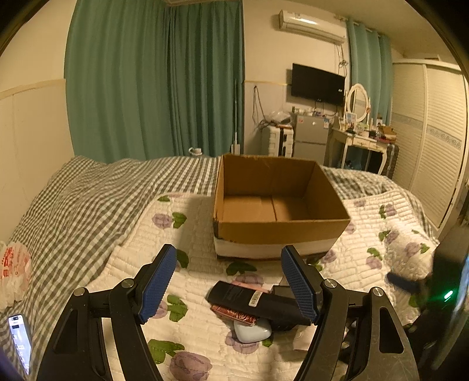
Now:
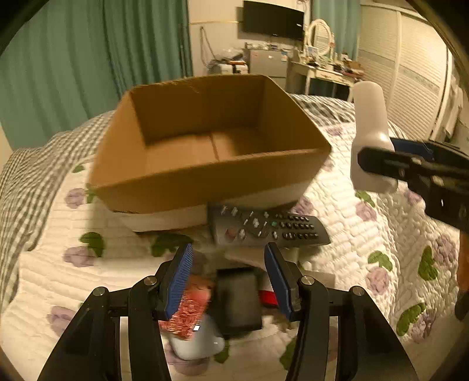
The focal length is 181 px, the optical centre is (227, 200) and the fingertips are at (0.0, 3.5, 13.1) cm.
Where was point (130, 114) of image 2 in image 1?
[222, 174]
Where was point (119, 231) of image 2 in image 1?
[202, 253]
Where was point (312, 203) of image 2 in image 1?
[335, 254]
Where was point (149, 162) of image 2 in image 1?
[225, 211]
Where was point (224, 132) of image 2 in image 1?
[281, 199]
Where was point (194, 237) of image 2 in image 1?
[257, 267]
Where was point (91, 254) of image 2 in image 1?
[178, 264]
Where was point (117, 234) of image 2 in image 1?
[200, 255]
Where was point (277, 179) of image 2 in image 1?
[314, 236]
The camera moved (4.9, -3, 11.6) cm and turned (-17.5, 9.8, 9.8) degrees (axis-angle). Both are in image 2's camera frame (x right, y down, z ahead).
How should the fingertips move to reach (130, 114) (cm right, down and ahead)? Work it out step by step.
In image 1: (222, 174)
Lens distortion: too large to triangulate
Estimated depth: about 20.6 cm
Right of the camera: about -13.7 cm
Down from the camera: about -12.1 cm
From the fingertips = (right, down, depth) - fingertips = (-13.7, -12.1, 20.6) - (0.0, 3.5, 13.1) = (-13.7, -15.6, 7.5) cm
Between the fingers? no
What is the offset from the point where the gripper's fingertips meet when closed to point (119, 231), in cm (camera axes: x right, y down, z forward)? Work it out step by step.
In image 1: (202, 253)
Lens distortion: too large to triangulate
Estimated depth: about 20.2 cm
Right of the camera: about -14.0 cm
Down from the camera: about 4.0 cm
From the fingertips = (right, down, depth) - fingertips = (-14.0, 4.0, 20.2) - (0.0, 3.5, 13.1) = (-14.0, 0.5, 7.1) cm
Between the fingers? no
